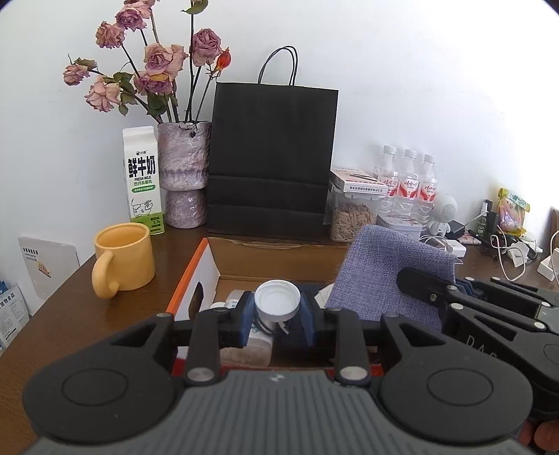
For this image, is the camera closer to the brown wooden table @ column 70, row 315 or not, when compared with the spot at column 348, row 327?
no
So how far is the brown wooden table @ column 70, row 315 from the milk carton @ column 143, row 182?
305 millimetres
Say how far the spot at column 348, row 327 is from the open cardboard box @ column 210, row 266.
307 millimetres
From where this photo was taken, how far away is the open cardboard box @ column 210, row 266?
368 millimetres
